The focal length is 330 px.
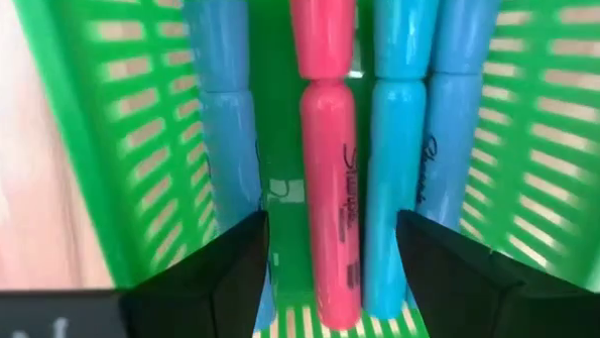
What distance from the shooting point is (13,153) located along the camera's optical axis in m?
0.11

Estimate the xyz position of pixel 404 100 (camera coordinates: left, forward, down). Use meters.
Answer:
(-0.031, 0.097, -0.020)

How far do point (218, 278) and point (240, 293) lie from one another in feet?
0.04

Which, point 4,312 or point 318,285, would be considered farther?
point 318,285

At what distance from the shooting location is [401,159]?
0.10 meters

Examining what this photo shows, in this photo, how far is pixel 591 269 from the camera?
0.09 m

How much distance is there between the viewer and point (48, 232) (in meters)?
0.13

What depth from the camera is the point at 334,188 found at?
0.11m

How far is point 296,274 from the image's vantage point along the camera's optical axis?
0.14 meters

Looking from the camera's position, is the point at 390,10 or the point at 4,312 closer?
the point at 4,312

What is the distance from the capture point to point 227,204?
0.11 meters

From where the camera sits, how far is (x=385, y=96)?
98mm

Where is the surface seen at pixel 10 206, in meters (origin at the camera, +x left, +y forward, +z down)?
(0.106, 0.121, 0.014)

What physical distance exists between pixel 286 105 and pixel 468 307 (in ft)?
0.26

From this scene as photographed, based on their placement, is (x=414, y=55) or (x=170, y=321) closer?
(x=170, y=321)

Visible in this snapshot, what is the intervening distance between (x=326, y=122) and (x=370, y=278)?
0.217 feet

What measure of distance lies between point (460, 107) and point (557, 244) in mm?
51
